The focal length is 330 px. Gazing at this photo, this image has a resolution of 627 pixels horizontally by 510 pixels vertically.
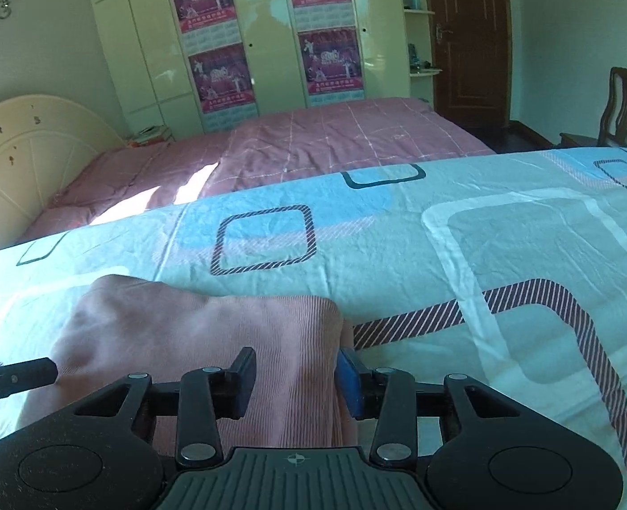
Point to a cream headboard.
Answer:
(6, 163)

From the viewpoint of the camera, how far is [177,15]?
65.85 inches

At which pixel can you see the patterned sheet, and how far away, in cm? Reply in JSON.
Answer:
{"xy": [475, 243], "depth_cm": 29.0}

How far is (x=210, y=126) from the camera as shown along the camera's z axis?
2.209 m

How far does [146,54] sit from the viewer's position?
1815 millimetres

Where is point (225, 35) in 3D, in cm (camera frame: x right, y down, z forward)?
(-56.1, -147.0, 181.8)

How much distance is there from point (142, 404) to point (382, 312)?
204 mm

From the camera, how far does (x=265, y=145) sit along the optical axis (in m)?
1.251

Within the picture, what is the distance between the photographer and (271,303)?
0.773 ft

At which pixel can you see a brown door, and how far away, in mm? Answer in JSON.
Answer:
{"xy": [465, 42], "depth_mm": 2248}

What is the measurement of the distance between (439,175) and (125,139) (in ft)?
7.812

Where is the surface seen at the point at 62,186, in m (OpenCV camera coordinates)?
(-1.311, -0.384, 1.365)

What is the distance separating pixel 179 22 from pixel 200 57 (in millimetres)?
316

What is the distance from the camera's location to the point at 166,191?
3.831 ft

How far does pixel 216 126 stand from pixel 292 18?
0.950 m

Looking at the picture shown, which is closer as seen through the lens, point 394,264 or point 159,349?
point 159,349

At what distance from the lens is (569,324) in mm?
202

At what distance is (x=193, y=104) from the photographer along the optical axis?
6.874 feet

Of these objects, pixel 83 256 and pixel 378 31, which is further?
pixel 378 31
